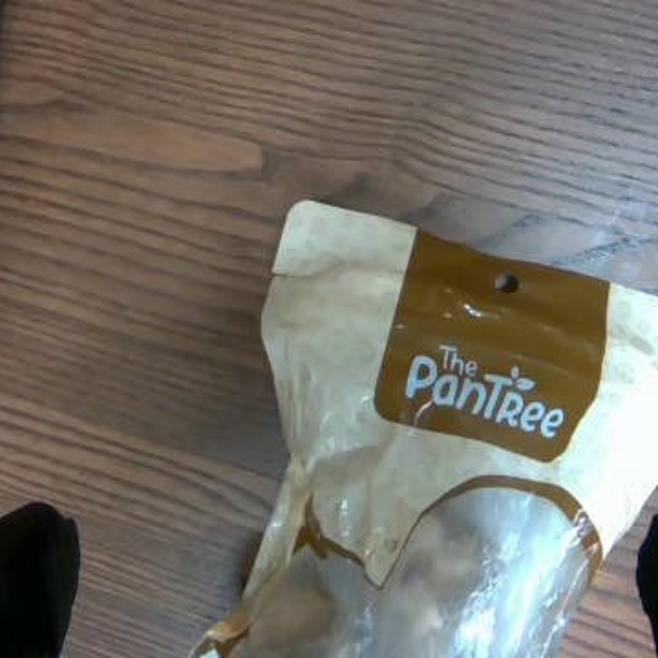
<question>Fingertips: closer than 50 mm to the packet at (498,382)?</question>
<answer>no</answer>
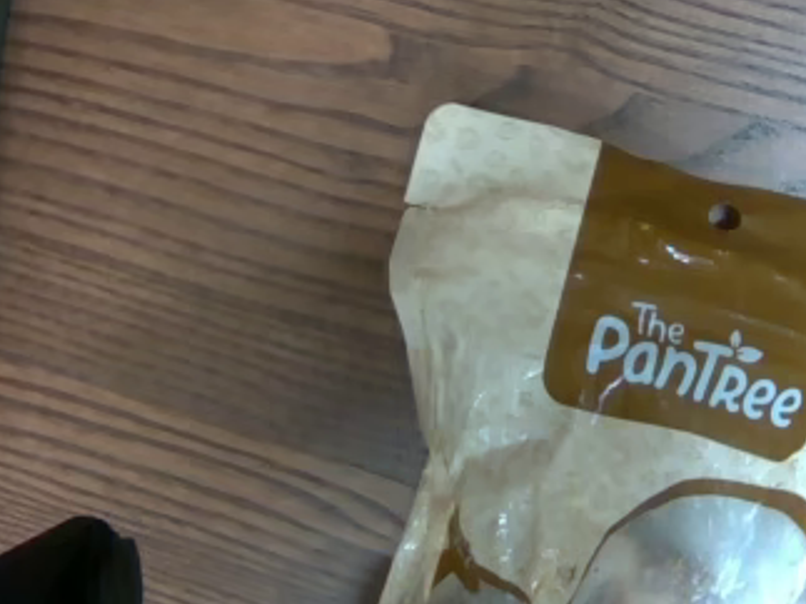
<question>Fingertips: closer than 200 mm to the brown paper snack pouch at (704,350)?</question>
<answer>yes</answer>
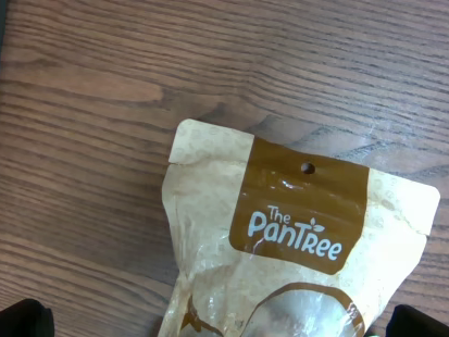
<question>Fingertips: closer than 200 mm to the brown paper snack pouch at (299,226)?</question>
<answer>yes</answer>
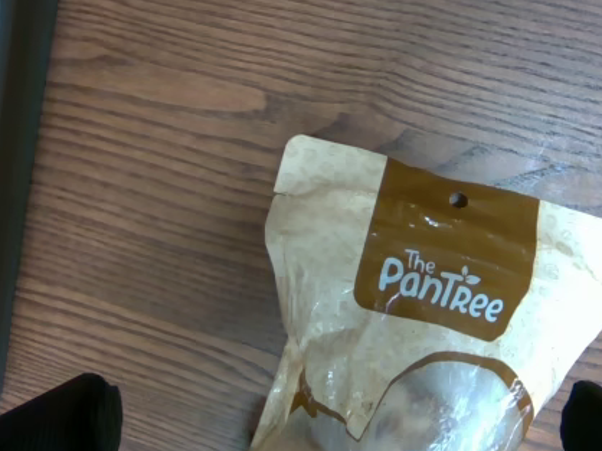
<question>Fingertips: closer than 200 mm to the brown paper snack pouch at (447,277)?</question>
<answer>yes</answer>
